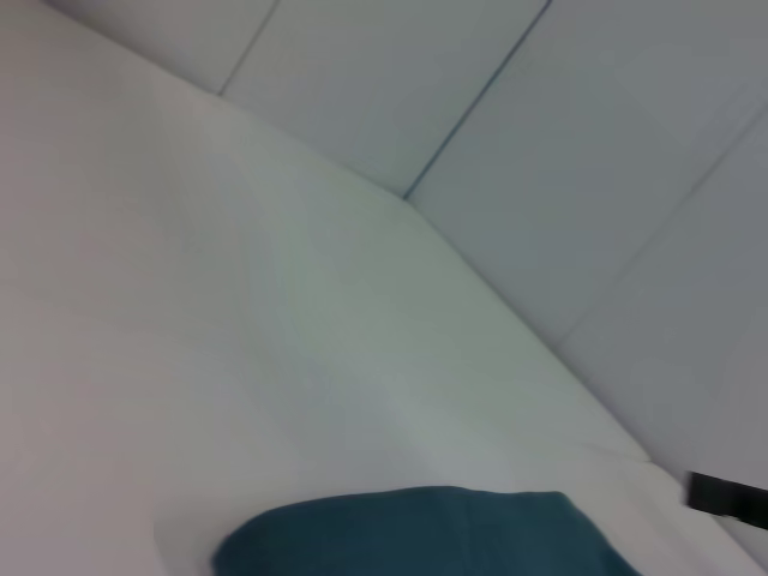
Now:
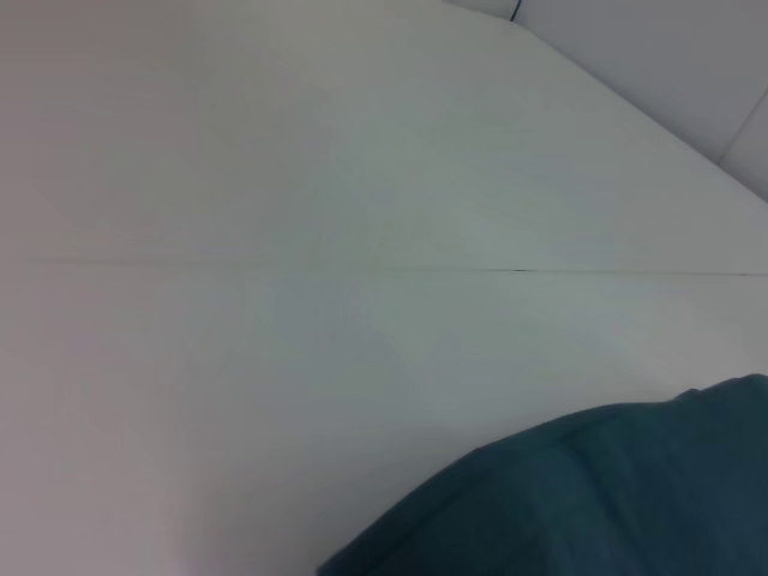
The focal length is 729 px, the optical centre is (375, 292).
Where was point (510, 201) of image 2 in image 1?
[392, 338]
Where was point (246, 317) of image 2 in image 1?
[186, 374]
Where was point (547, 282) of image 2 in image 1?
[415, 405]
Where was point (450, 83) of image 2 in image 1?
[353, 236]
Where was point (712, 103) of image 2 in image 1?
[553, 301]
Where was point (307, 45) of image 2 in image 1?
[243, 177]
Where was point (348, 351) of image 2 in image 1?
[262, 417]
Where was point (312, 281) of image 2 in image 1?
[238, 359]
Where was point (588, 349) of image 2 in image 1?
[440, 462]
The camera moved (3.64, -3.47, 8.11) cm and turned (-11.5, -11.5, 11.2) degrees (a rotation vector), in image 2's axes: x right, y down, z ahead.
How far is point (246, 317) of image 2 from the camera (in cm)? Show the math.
In image 1: (186, 374)
Lens distortion: small
Without the rotation = (186, 374) rotated by (11.5, 11.5, -11.2) degrees = (341, 247)
Parallax in x = 341 - 246 = 95 px
Pixels from centre = 341 - 375 = -34 px
Depth = (focal length × move right - pixels from centre × move ahead) / parallax = (729 × 3.64 - (-34) × 8.11) / 95 = (2653.56 - (-275.74)) / 95 = 2929.3 / 95 = 30.8 cm
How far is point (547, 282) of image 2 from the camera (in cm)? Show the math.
In image 1: (415, 405)
Lens distortion: small
Without the rotation = (415, 405) rotated by (11.5, 11.5, -11.2) degrees = (571, 235)
Parallax in y = 235 - 282 = -47 px
Pixels from centre = 235 - 292 = -57 px
Depth = (focal length × move down - pixels from centre × move ahead) / parallax = (729 × (-3.47) - (-57) × 8.11) / (-47) = (-2529.63 - (-462.27)) / (-47) = -2067.36 / (-47) = 44.0 cm
